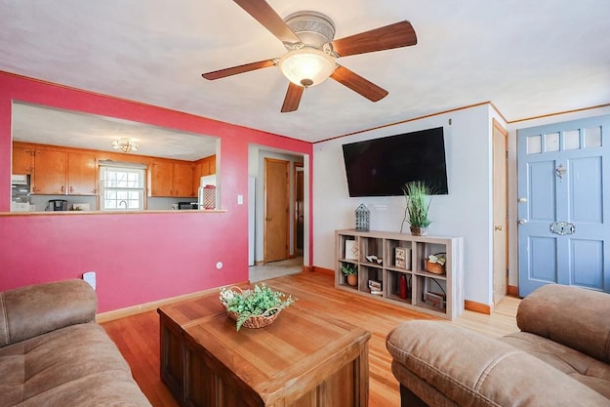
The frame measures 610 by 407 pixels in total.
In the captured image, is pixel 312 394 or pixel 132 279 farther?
pixel 132 279

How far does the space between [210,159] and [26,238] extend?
383cm

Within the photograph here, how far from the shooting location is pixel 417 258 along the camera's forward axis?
120 inches

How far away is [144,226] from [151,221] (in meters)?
0.09

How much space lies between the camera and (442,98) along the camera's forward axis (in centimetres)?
275

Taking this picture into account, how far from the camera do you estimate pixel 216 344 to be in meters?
1.25

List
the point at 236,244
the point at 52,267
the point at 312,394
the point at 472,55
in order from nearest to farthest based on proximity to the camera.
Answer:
1. the point at 312,394
2. the point at 472,55
3. the point at 52,267
4. the point at 236,244

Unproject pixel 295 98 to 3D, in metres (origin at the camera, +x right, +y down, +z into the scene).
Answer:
(-0.08, -0.82, 2.11)

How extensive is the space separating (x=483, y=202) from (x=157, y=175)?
6.01 metres

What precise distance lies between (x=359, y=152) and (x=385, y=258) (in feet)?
4.91

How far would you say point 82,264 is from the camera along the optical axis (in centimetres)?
257

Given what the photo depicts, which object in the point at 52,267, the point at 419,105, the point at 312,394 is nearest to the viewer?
the point at 312,394

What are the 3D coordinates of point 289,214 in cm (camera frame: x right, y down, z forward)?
(-34, 24, 600)

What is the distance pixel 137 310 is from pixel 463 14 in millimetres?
3705

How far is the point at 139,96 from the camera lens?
8.86 ft

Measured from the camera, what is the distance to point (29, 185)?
14.9ft

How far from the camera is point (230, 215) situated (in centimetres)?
363

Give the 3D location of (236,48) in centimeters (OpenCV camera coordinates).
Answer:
(-47, -107, 188)

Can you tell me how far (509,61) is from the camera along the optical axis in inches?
80.8

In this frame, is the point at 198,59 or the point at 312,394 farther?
the point at 198,59

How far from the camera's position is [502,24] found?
1.64 meters

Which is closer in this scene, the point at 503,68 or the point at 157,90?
the point at 503,68

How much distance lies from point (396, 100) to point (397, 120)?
73 cm
